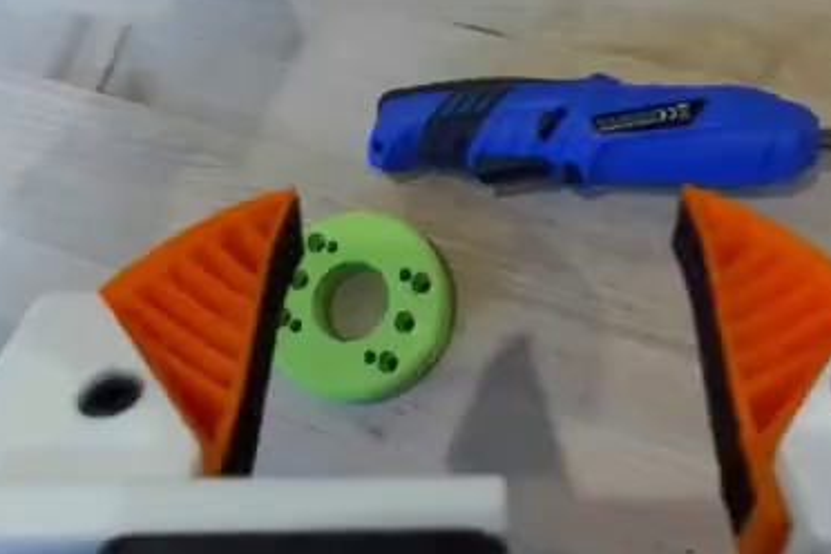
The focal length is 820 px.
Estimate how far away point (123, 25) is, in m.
0.492
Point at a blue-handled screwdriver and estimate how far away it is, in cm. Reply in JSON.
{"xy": [595, 130], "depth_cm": 36.5}
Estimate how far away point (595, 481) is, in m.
0.349
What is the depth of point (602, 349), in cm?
36.9
